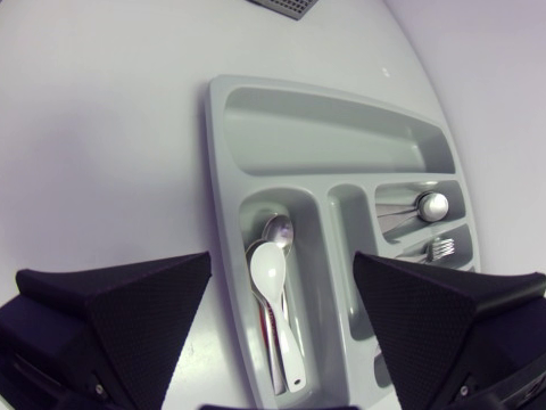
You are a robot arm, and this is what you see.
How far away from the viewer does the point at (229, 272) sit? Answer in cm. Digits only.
14.9
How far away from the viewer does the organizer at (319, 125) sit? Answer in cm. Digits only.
25.3
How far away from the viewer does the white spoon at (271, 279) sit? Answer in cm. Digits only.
17.7
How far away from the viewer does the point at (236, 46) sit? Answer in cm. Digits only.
22.9
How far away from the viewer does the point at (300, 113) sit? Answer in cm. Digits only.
22.9
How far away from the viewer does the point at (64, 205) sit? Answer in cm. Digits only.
12.9
